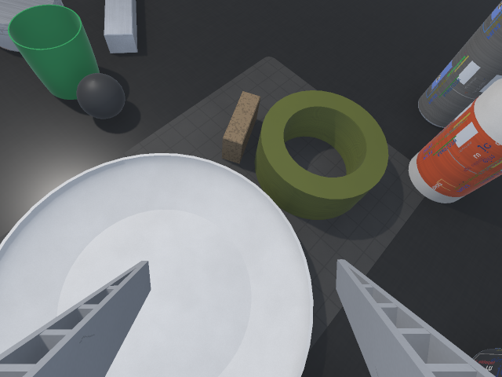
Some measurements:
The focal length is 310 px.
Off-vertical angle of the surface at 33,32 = 1 deg
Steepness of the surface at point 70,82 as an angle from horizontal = 87 deg
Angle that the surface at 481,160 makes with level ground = 90 deg
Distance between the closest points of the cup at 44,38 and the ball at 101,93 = 0.7 centimeters
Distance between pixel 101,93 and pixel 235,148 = 13.2 centimeters
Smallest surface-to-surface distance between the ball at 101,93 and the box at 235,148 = 10.8 centimeters
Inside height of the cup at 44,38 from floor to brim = 6.2 centimeters
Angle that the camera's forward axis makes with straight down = 27 deg
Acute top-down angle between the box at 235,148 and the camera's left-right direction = 73 deg
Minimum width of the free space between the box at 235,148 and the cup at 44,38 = 15.2 centimeters
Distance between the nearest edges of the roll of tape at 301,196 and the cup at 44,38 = 18.2 centimeters
